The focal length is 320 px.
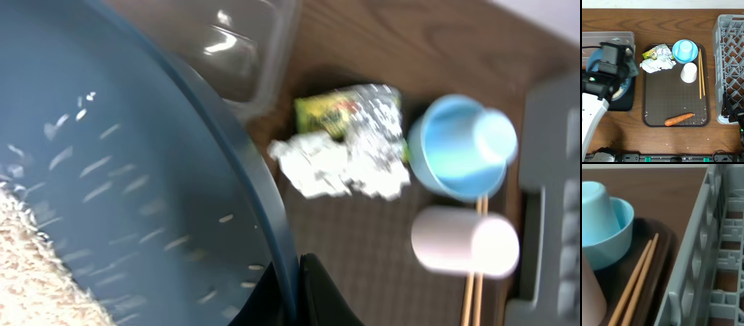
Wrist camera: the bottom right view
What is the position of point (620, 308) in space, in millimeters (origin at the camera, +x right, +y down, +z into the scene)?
(-41, 62, 321)

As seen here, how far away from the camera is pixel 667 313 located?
19.8 cm

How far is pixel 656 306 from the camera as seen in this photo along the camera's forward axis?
0.330m

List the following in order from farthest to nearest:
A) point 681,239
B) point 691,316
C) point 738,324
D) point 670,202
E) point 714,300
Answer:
1. point 670,202
2. point 681,239
3. point 714,300
4. point 738,324
5. point 691,316

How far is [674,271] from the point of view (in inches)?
8.66

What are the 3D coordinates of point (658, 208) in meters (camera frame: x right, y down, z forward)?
(-0.006, -0.057, 0.490)

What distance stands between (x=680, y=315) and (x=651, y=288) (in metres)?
0.139

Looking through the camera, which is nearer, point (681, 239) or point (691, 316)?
point (691, 316)

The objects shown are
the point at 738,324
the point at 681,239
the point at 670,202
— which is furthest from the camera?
the point at 670,202

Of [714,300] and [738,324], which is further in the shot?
[714,300]

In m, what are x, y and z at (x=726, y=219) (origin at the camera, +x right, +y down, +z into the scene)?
(0.086, -0.035, 0.420)

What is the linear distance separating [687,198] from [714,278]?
20.6 centimetres

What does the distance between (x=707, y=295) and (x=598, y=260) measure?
13.5cm

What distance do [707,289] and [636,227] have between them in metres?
0.176

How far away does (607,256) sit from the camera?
368mm

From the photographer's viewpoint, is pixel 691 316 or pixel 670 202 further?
pixel 670 202

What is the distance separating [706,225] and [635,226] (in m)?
0.161

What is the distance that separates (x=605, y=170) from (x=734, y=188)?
0.988 ft

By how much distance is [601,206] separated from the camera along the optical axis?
14.25 inches

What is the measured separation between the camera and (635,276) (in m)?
0.358

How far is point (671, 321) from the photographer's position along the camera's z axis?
20.3 centimetres

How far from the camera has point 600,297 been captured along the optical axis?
0.314 m

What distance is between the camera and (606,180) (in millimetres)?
601
